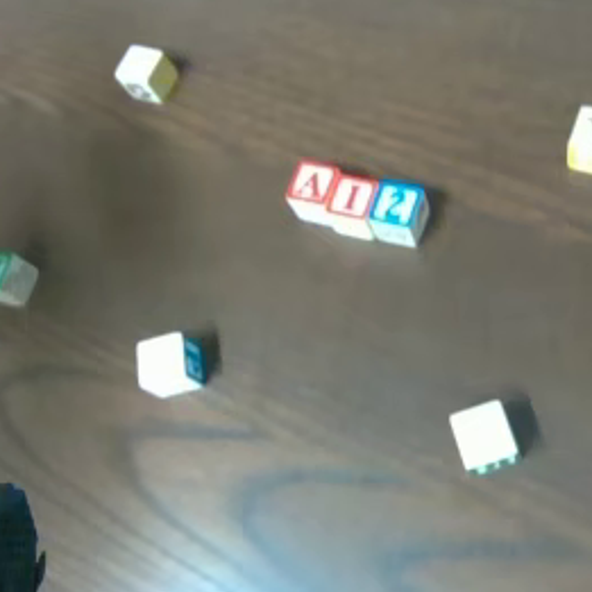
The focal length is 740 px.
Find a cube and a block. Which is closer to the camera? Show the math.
Cube: pixel (481, 425), depth ≈ 40.5 cm
Block: pixel (144, 71), depth ≈ 56.8 cm
Depths: 40.5 < 56.8
Closer: cube
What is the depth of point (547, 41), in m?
0.534
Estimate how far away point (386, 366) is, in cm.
46.2
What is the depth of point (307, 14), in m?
0.595
